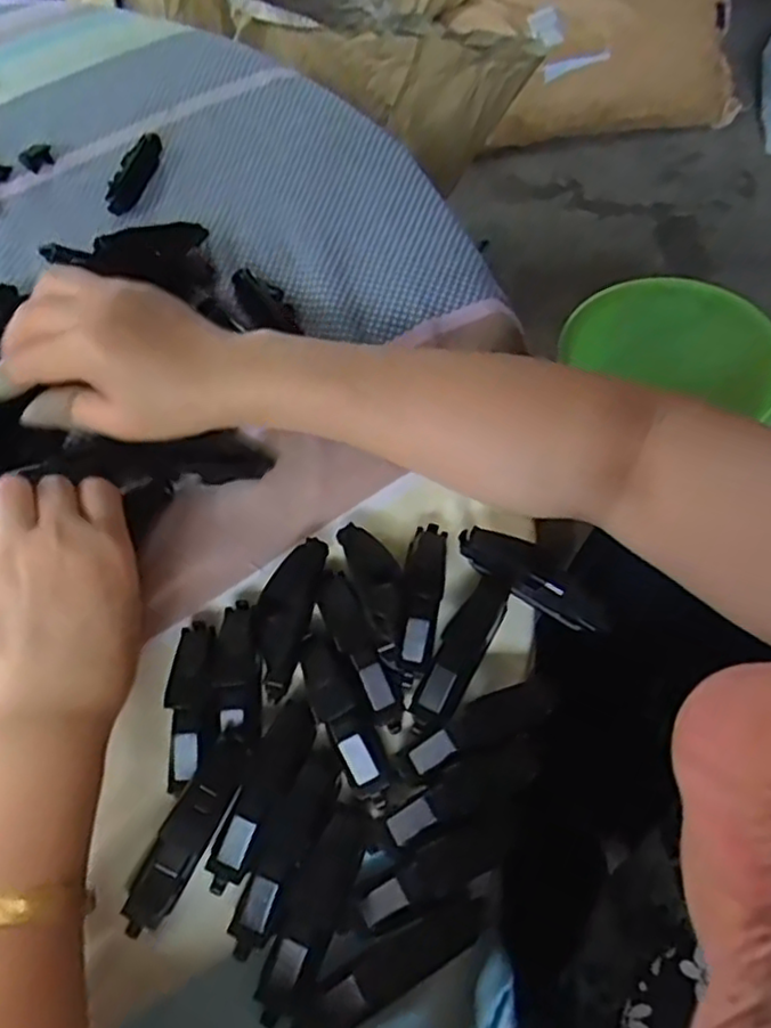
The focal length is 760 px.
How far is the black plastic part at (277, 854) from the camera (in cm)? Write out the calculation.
Endpoints: (333, 752), (233, 953)
Physical size ≈ 9.0 cm
Size in the image = √((333 - 233)² + (953 - 752)²) = 225 px
Depth = focal length × physical size / size in the image = 760 × 9.0 / 225 = 30.4 cm
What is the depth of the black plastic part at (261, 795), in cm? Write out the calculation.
Endpoints: (309, 705), (211, 885)
Physical size ≈ 8.5 cm
Size in the image = √((309 - 211)² + (885 - 705)²) = 205 px
Depth = focal length × physical size / size in the image = 760 × 8.5 / 205 = 31.5 cm
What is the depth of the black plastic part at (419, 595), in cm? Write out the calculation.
Endpoints: (424, 528), (411, 686)
Physical size ≈ 7.5 cm
Size in the image = √((424 - 411)² + (686 - 528)²) = 159 px
Depth = focal length × physical size / size in the image = 760 × 7.5 / 159 = 35.8 cm
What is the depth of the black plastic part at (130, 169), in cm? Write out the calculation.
Endpoints: (157, 134), (110, 213)
Physical size ≈ 6.7 cm
Size in the image = √((157 - 110)² + (213 - 134)²) = 92 px
Depth = focal length × physical size / size in the image = 760 × 6.7 / 92 = 55.3 cm
